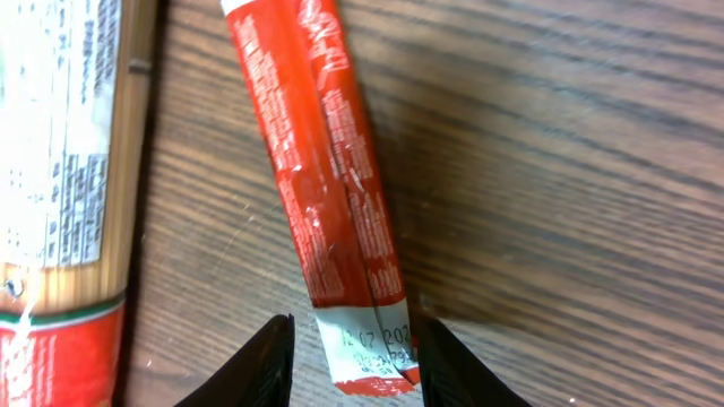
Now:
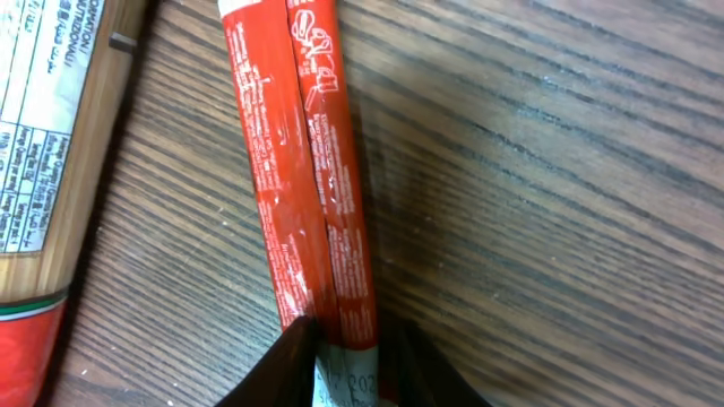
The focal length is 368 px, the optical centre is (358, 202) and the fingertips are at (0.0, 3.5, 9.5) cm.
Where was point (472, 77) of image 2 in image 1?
[462, 53]
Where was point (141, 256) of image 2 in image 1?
[183, 256]
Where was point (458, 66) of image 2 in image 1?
[447, 44]
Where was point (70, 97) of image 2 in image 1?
[104, 123]
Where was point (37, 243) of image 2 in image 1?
[95, 254]
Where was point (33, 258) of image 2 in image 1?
[93, 267]
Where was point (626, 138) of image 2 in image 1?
[617, 92]
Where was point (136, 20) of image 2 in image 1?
[148, 45]
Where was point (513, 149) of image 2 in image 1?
[508, 117]
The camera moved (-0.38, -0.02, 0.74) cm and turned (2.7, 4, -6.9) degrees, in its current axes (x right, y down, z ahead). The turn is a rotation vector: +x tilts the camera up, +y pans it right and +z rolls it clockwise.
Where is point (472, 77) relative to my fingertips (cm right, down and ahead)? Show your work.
Same point in image 1: (462, 53)
Lens distortion: small
Corrected for the turn = (462, 53) rotated by (-2.7, -4, 6.9) degrees = (449, 87)
Disparity in x = 449 - 472 = -23 px
Pixels from centre = 449 - 358 = 91 px
Depth = (focal length · move right - pixels from centre · move ahead) / disparity = (368 · (-0.38) - 91 · 0.74) / (-23) = (-139.84 - 67.34) / (-23) = -207.18 / (-23) = 9.0 cm
Right of the camera = (x - centre x) · depth / focal length = (472 - 358) · 9.0 / 368 = 2.8 cm
Down from the camera = (y - centre y) · depth / focal length = (77 - 202) · 9.0 / 368 = -3.1 cm
From the fingertips = (right, down, depth) - fingertips = (2.8, -3.1, 9.0) - (0.0, 3.5, 9.5) = (2.8, -6.6, -0.5) cm
Is that point where the fingertips would close? no
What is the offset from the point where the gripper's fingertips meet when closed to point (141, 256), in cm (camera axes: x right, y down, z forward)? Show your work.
Same point in image 1: (183, 256)
Lens distortion: small
Corrected for the turn = (183, 256) rotated by (-2.7, -4, 6.9) degrees = (142, 252)
Disparity in y = 252 - 256 = -4 px, too small to triangulate
Estimated depth ≈ 11.1 cm
Right of the camera = (x - centre x) · depth / focal length = (141 - 358) · 11.1 / 368 = -6.5 cm
Down from the camera = (y - centre y) · depth / focal length = (256 - 202) · 11.1 / 368 = 1.6 cm
From the fingertips = (right, down, depth) - fingertips = (-6.5, 1.6, 11.1) - (0.0, 3.5, 9.5) = (-6.5, -1.9, 1.6) cm
Is that point where the fingertips would close? no
